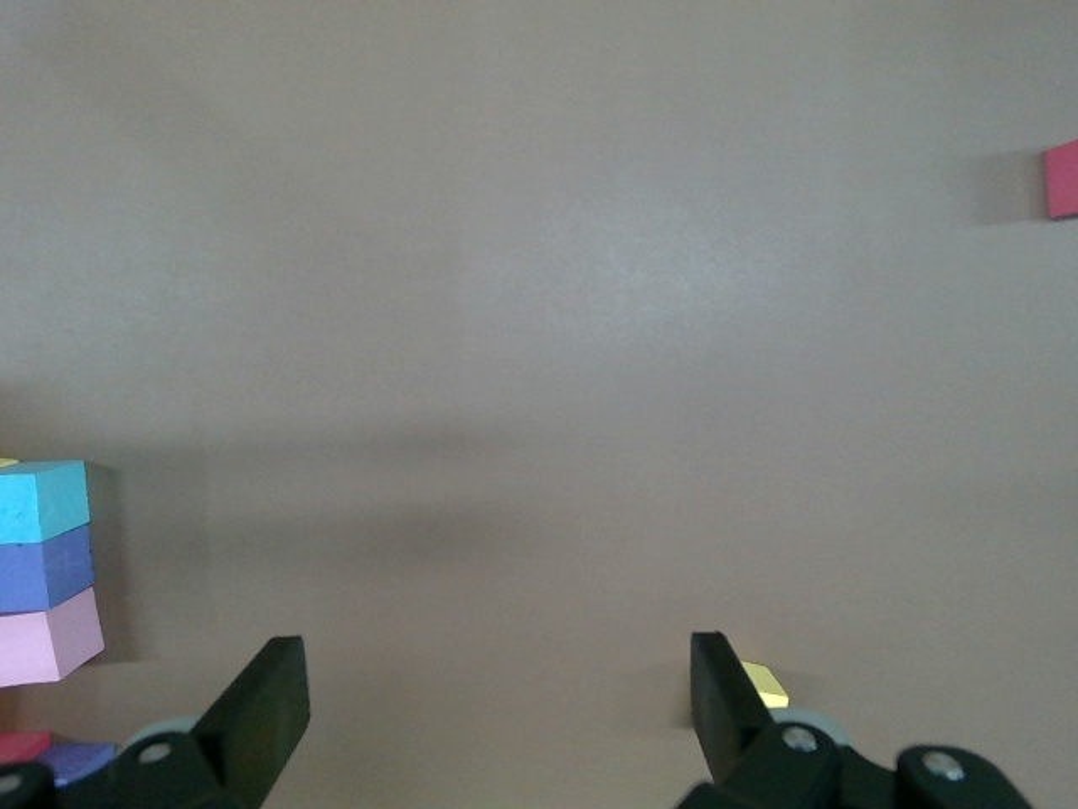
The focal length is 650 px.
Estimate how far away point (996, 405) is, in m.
0.593
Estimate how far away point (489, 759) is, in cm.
62.9
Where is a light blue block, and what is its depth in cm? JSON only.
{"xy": [42, 492], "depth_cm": 54.1}
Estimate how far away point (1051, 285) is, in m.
0.581
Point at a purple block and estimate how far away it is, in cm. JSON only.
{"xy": [51, 572], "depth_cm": 55.8}
